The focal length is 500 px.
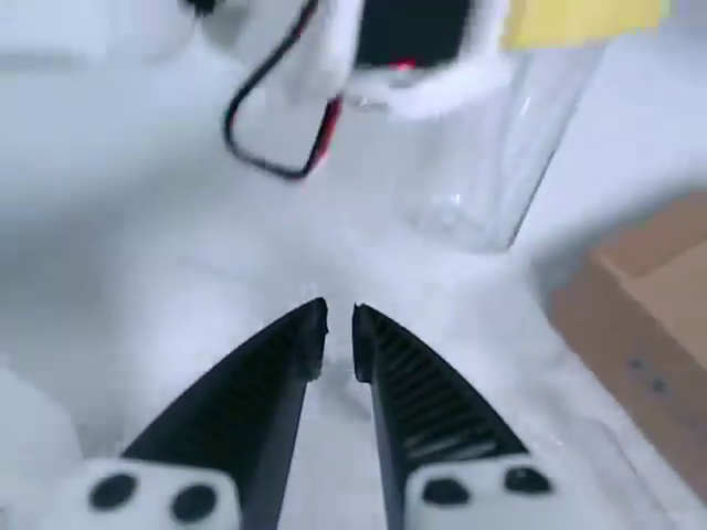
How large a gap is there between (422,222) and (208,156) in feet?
0.458

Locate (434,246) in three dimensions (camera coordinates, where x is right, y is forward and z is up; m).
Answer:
(0.038, 0.270, 0.010)

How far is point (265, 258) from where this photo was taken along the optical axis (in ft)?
0.864

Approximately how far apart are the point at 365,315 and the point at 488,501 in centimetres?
6.5

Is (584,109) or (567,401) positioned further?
(584,109)

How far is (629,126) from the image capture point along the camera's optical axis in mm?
336

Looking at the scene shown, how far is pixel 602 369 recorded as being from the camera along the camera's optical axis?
0.714ft

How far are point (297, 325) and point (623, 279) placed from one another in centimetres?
13.2

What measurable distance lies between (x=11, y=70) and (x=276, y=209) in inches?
9.65

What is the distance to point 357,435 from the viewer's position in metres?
0.210

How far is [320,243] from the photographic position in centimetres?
27.0

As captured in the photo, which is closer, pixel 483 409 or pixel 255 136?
pixel 483 409

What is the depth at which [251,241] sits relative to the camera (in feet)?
0.888

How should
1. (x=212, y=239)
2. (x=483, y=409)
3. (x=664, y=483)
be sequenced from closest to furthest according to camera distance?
(x=483, y=409) → (x=664, y=483) → (x=212, y=239)

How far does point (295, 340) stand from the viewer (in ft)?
0.394

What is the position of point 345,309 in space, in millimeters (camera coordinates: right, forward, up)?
(-10, 246, -22)

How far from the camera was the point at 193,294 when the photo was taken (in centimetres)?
25.0

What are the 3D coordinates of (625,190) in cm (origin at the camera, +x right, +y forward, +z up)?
(15.6, 29.9, 4.5)

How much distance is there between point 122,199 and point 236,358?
8.52 inches

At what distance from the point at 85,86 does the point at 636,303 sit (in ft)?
1.198

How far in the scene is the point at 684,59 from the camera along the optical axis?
386mm

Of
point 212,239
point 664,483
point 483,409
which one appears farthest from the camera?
point 212,239

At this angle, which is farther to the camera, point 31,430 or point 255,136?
point 255,136
